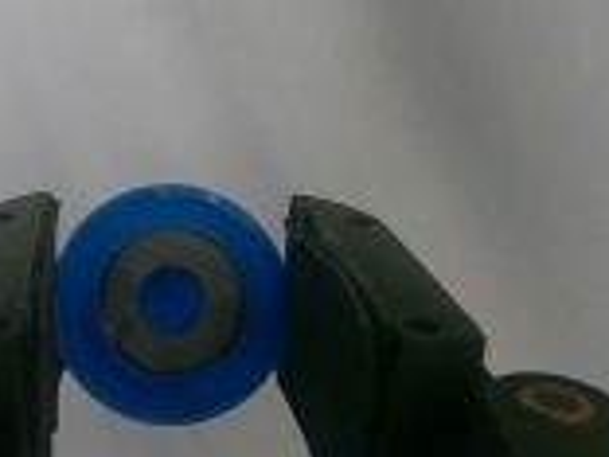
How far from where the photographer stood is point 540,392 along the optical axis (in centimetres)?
8.1

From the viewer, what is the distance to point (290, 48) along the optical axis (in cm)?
15.7

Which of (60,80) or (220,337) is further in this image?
(60,80)

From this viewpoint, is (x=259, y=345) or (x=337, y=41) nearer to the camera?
(x=259, y=345)

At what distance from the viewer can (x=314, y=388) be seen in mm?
94

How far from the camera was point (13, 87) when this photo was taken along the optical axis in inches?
5.68

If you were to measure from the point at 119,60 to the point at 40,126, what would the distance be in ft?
0.060

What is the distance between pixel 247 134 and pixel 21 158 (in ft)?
0.135

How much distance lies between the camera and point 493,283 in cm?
17.0

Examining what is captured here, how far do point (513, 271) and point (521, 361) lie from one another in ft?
0.056

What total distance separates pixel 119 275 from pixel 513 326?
0.103 m

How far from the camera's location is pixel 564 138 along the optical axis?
6.76 inches

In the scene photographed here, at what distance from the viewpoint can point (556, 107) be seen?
17.1cm

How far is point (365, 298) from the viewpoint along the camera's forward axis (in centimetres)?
8.6

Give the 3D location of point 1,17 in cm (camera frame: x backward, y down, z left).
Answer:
(-14.3, -3.8, 5.3)

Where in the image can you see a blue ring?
(173, 306)

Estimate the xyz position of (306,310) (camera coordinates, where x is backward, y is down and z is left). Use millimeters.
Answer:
(-97, 9, 0)
